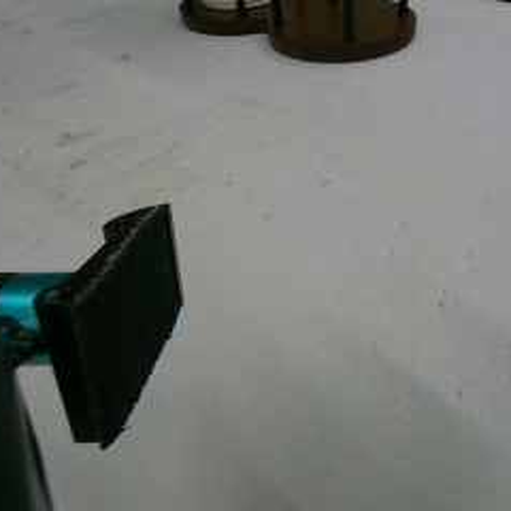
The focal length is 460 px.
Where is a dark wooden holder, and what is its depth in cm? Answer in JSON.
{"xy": [322, 30], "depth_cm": 31.8}
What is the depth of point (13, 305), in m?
0.077
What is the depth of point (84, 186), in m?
0.218
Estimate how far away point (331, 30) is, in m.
0.317
